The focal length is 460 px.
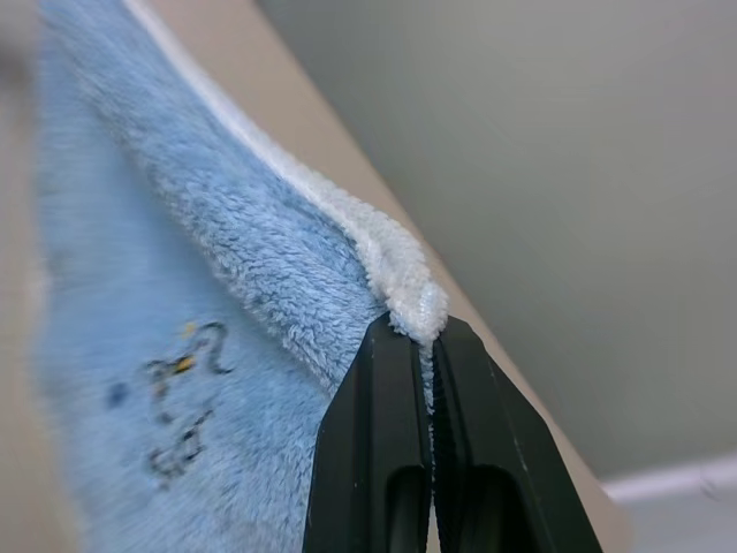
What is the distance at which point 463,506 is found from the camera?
0.064 metres

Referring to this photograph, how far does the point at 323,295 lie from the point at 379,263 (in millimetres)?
17

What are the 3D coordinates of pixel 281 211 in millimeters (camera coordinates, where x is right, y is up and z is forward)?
(-21, 17, 119)

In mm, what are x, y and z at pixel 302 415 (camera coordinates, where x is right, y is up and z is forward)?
(-16, -36, 119)

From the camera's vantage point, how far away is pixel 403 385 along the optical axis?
0.237 feet

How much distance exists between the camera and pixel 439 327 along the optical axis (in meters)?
0.086

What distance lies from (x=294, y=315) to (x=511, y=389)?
5.5 cm

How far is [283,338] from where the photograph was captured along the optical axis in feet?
0.377

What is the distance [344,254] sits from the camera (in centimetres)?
10.8

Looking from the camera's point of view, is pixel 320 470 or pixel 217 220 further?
pixel 217 220

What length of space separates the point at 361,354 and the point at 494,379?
23 millimetres

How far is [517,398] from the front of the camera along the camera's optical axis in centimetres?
7.3

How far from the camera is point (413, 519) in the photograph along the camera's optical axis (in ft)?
0.207

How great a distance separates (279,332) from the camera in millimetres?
114

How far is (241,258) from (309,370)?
3.4 centimetres

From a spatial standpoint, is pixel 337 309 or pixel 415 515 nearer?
pixel 415 515

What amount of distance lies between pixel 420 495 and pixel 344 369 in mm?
42

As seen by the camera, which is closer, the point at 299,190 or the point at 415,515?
the point at 415,515

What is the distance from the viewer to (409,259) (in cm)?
10.0

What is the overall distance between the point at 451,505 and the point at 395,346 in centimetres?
2.7

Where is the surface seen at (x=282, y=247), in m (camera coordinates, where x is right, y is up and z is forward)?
(-0.020, 0.008, 0.116)
